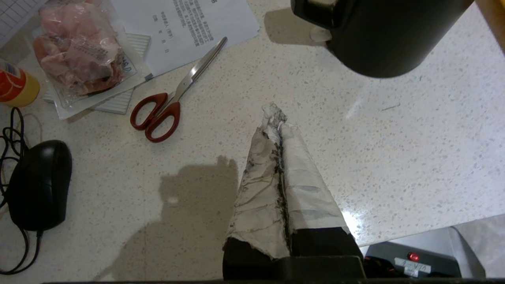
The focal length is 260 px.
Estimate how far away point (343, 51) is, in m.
0.331
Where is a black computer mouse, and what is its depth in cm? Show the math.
Pixel: (37, 185)
Edges: (31, 230), (43, 142)
Size in the image = sqrt((43 - 31)**2 + (230 - 142)**2) = 89 px
Actual size ~ 11.5 cm
Distance from the camera = focal length * actual size / size in the image = 260 * 11.5 / 89 = 33.6 cm
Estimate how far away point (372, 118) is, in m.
0.331
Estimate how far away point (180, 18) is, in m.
0.399
